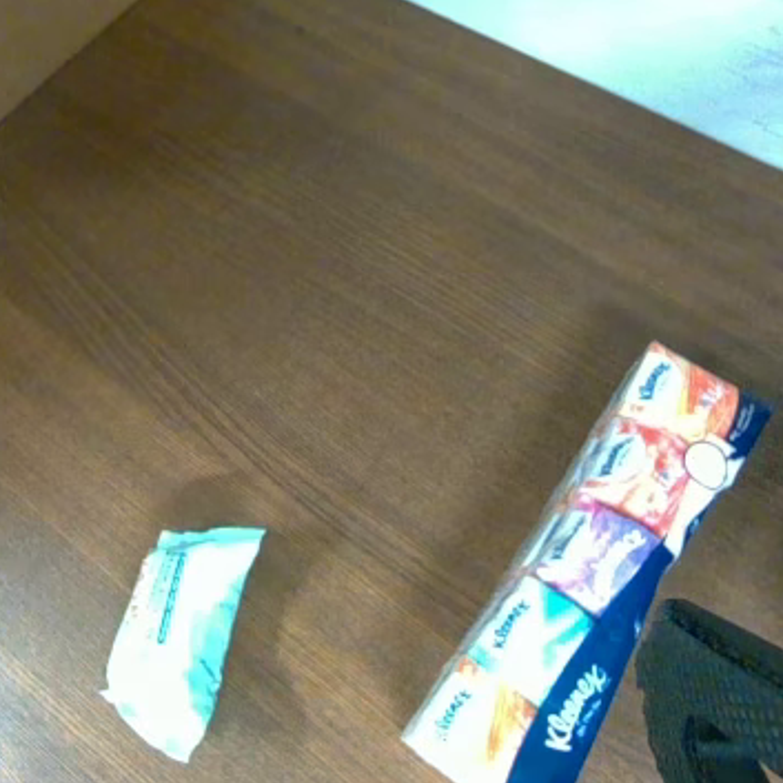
Q1. In the real world, how long is the small wipes packet near [174, 633]?
A1. 112 millimetres

Q2. What would you say the width of the small wipes packet near [174, 633] is?
A2. 59 millimetres

